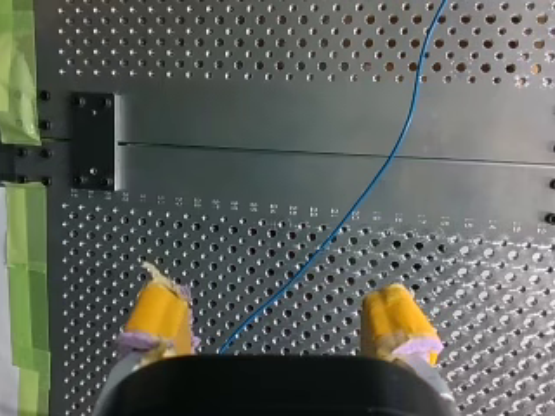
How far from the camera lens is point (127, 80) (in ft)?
1.729

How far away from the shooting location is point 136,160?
536mm

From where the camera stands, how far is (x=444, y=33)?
0.457 metres

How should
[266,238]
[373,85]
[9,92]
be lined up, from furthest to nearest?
[9,92], [266,238], [373,85]

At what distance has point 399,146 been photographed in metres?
0.476

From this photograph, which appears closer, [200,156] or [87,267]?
[200,156]

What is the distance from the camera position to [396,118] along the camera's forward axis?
474mm

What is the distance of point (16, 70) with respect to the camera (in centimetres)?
55.1

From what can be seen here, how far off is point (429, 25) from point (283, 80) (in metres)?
0.135

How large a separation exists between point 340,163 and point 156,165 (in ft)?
0.613

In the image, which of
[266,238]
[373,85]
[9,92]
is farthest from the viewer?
[9,92]

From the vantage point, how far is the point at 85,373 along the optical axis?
581 millimetres

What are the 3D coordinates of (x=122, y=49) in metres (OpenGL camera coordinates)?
(-0.155, 0.158, -0.524)

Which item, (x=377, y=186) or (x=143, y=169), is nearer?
(x=377, y=186)

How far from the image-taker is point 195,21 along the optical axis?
19.87 inches

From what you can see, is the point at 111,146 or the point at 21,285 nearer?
the point at 111,146

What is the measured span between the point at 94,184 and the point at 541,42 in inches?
17.24

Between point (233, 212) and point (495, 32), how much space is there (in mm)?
282

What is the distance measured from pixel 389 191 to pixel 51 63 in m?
0.368

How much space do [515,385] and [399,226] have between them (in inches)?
7.08

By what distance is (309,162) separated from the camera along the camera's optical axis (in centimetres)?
49.6

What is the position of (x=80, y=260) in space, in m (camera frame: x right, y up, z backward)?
(-0.214, -0.058, -0.565)

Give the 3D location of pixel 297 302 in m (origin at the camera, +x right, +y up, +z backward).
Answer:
(0.020, -0.094, -0.517)
